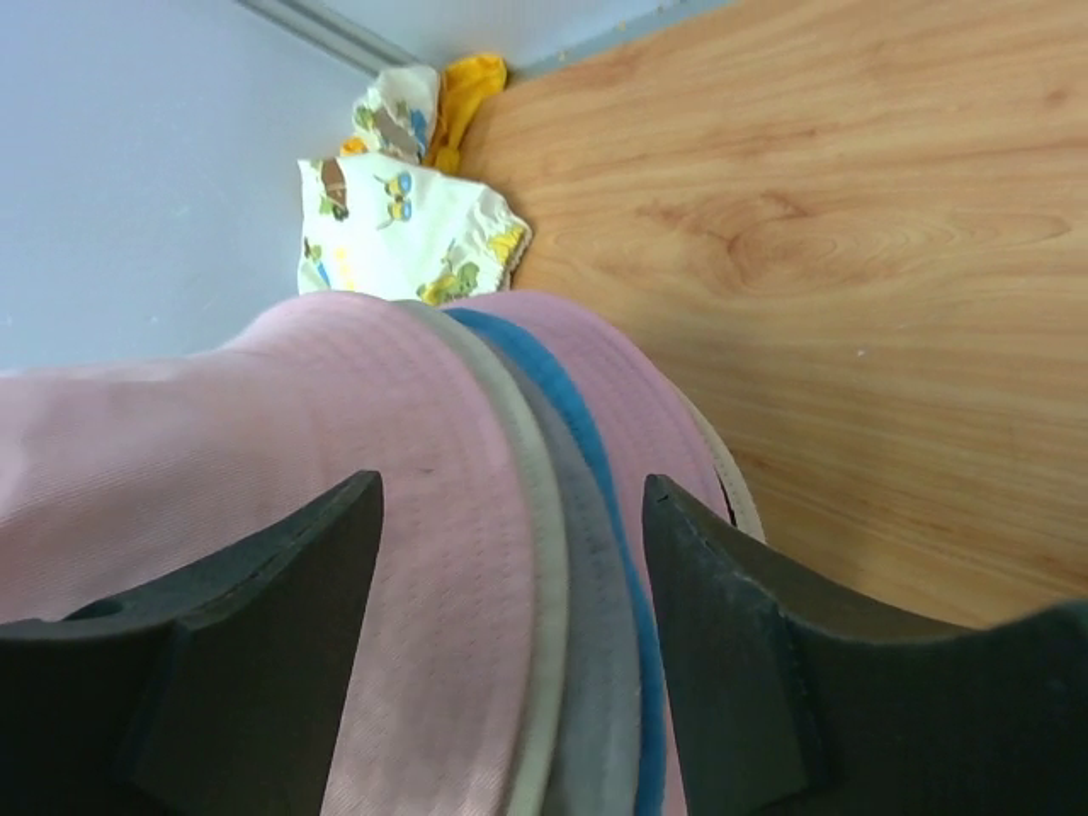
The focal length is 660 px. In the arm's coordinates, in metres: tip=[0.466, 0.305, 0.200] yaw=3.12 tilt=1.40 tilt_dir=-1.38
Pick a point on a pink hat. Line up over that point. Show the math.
Pink hat: pixel (141, 466)
Where the gripper would land: (888, 579)
Error right in the image ≈ -0.032 m
Error up in the image ≈ -0.002 m
Image right, in the arm's axes = (cos(yaw), sin(yaw)) = (cos(3.12), sin(3.12)) = (-1.000, 0.022)
Image up, in the arm's axes = (-sin(yaw), cos(yaw)) = (-0.022, -1.000)
Move = error right × image right + error up × image up = -0.032 × (-1.000, 0.022) + (-0.002) × (-0.022, -1.000) = (0.032, 0.001) m
New position = tip + move = (0.466, 0.305) + (0.032, 0.001) = (0.498, 0.306) m
Distance to move = √(0.032² + 0.001²) = 0.032 m
Lined up to begin with (within 0.02 m)? 0.032 ≥ 0.02, so no
